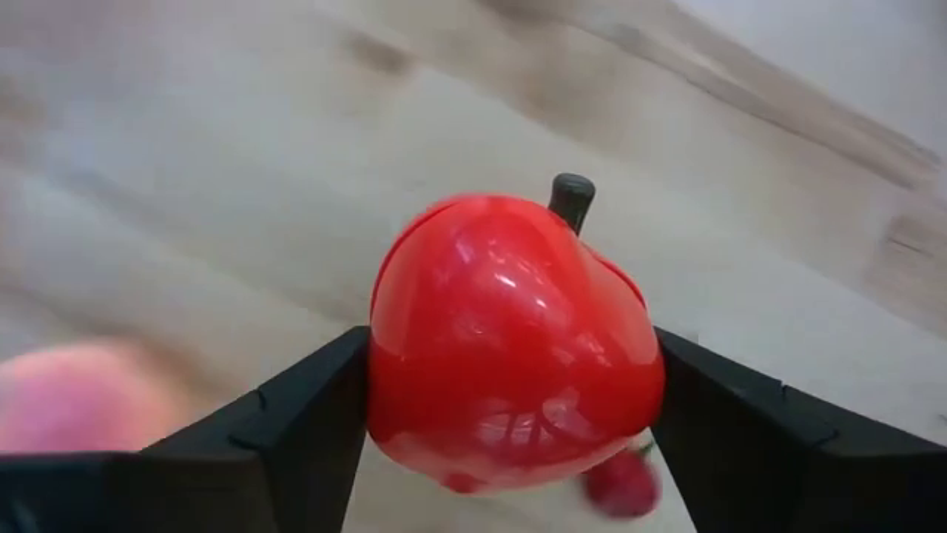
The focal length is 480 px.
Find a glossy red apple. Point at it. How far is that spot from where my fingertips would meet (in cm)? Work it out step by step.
Where the fingertips would meet: at (518, 346), depth ~ 10.9 cm
Glossy red apple: at (509, 344), depth ~ 7.8 cm
Forward = object depth - fingertip depth = 7.8 - 10.9 = -3.1 cm
Right of the fingertips ~ -0.4 cm
Down from the fingertips ~ -0.5 cm
Straight-line distance = sqrt(forward**2 + right**2 + down**2) = sqrt((-3.1)**2 + (-0.4)**2 + (-0.5)**2) = 3.2 cm
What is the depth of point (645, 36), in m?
0.163
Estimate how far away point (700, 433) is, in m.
0.082
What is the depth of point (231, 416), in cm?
6.5
